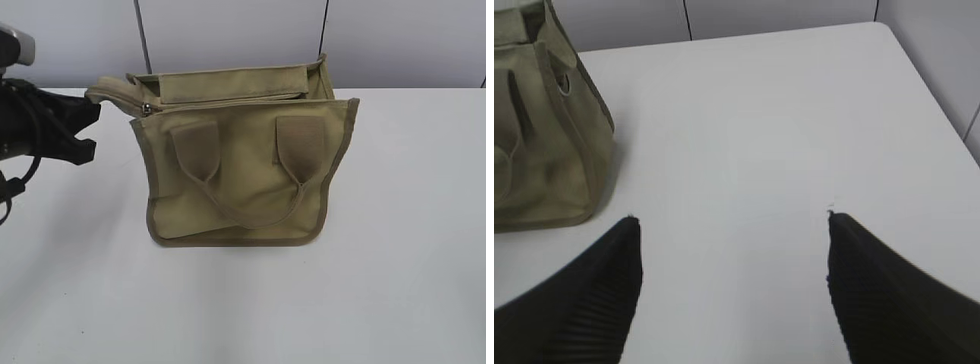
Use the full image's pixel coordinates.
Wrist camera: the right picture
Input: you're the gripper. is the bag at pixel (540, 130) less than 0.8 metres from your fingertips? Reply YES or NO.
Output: YES
